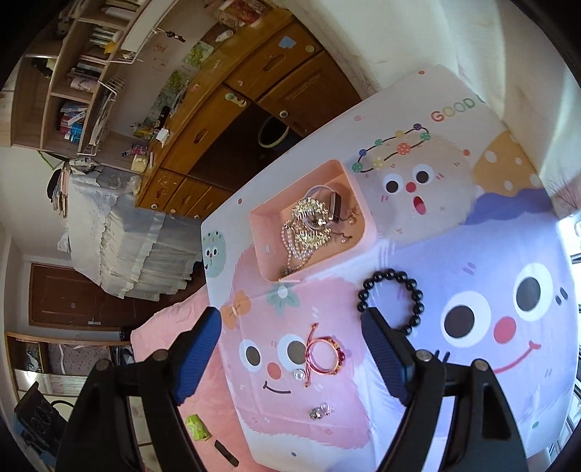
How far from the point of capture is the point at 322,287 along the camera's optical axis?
320 millimetres

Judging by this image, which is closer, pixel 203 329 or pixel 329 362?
pixel 203 329

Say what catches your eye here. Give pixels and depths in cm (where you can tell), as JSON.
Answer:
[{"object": "table", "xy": [417, 376], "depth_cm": 6.3}, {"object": "red string bracelet", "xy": [323, 355]}, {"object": "black bead bracelet", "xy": [394, 300]}]

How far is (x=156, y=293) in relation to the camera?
219.1 centimetres

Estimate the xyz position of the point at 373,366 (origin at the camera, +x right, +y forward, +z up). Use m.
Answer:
(0.110, 0.254, -0.155)

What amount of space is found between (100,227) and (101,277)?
3.004 feet

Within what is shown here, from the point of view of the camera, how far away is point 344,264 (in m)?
0.302

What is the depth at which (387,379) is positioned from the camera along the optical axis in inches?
2.94

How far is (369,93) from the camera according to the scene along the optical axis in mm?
591

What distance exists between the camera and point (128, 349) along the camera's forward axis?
2156mm

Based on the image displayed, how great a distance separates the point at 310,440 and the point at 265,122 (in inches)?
54.75

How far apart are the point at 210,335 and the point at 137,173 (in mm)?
1255

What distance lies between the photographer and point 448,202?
0.219m

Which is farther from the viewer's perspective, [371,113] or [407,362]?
[371,113]

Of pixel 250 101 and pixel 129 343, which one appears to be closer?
pixel 250 101

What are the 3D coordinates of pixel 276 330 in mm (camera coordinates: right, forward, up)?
(-25, 365, -138)

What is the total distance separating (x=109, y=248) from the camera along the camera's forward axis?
1.182 m

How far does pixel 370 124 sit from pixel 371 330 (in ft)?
1.039
